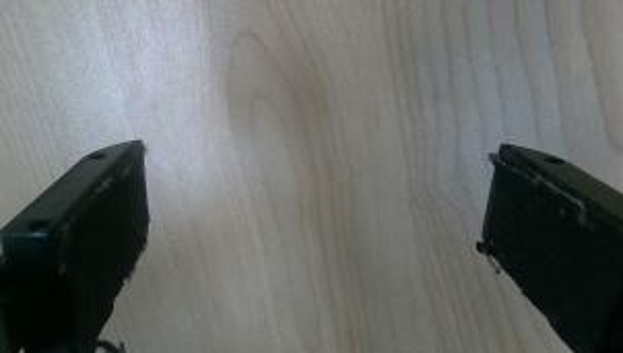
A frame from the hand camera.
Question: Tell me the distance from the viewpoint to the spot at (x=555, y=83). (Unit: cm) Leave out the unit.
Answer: 16.0

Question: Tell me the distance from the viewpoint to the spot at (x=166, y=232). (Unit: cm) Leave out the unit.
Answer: 16.5

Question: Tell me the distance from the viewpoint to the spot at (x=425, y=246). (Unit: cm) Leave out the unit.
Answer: 17.5

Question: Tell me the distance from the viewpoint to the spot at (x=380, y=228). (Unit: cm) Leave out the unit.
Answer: 17.1

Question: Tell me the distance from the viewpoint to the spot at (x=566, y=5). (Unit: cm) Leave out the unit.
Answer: 15.3

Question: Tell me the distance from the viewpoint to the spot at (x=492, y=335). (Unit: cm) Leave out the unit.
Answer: 18.8

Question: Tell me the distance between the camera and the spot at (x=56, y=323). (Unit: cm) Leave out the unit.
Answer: 6.6

